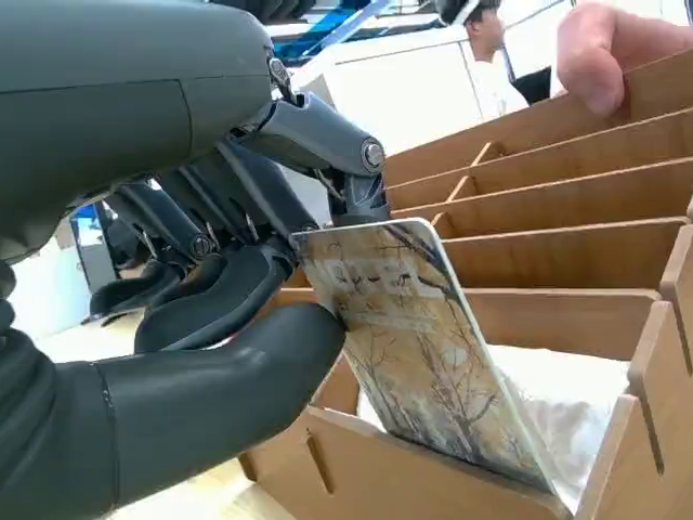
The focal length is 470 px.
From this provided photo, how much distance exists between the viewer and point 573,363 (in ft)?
0.347

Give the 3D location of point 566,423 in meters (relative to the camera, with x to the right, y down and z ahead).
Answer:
(0.047, 0.034, 0.098)

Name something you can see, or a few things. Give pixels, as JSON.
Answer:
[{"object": "card", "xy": [416, 348]}]

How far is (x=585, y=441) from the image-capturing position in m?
0.092

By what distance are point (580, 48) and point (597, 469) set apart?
155 mm

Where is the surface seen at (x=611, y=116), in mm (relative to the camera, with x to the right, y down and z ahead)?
(99, -54, 174)

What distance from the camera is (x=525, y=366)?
0.373ft

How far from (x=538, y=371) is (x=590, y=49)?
0.129 meters

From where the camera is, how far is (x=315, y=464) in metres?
0.151

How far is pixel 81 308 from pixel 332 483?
1.551 metres

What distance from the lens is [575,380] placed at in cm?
10.1

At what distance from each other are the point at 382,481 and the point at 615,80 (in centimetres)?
15.8

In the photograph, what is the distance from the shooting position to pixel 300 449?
158 millimetres

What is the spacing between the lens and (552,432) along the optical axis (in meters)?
0.100

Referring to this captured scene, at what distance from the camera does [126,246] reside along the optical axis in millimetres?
1059
